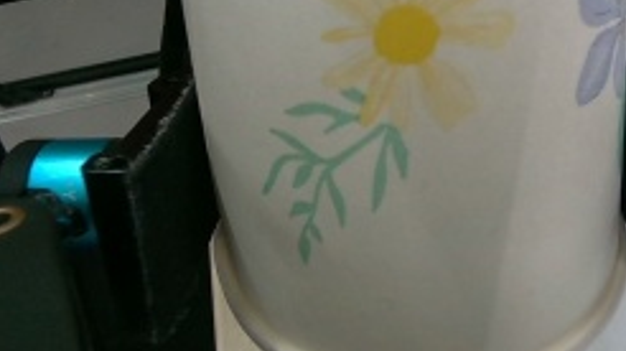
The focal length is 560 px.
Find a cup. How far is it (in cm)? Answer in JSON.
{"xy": [405, 77], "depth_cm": 6.8}
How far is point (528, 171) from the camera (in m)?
0.073
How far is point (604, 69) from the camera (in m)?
0.076
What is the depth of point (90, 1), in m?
1.735
